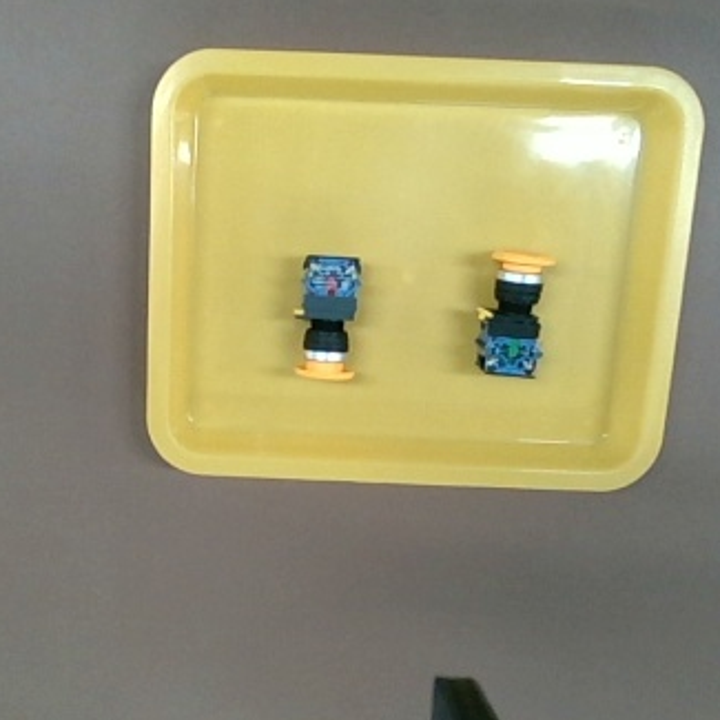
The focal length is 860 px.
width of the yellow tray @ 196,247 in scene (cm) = 33.3
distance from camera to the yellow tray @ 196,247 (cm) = 56.1
